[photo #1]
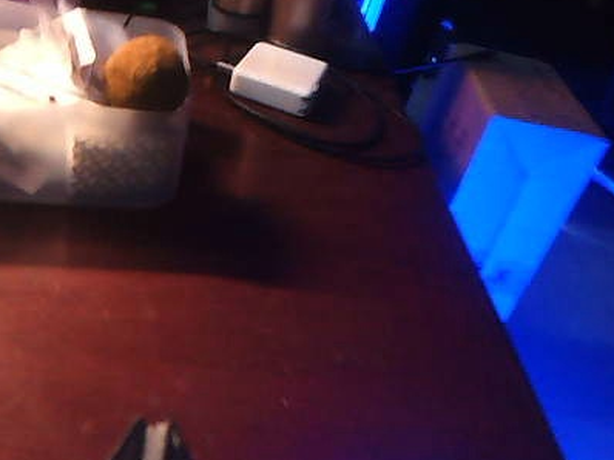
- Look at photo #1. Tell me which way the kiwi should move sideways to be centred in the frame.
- right
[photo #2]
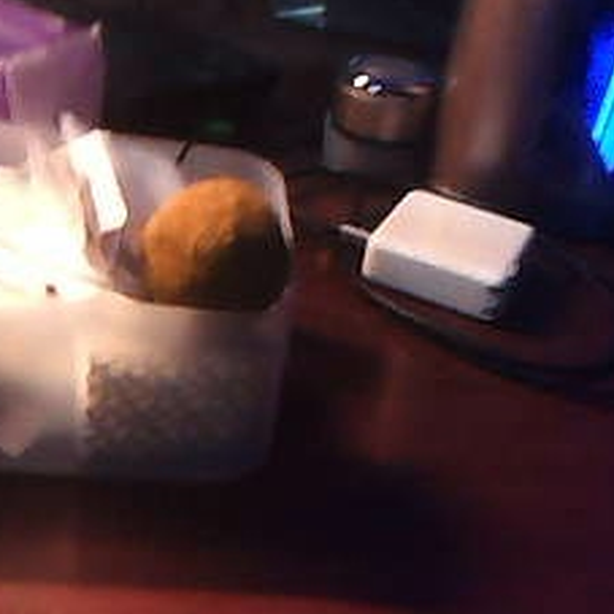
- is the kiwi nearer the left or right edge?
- left
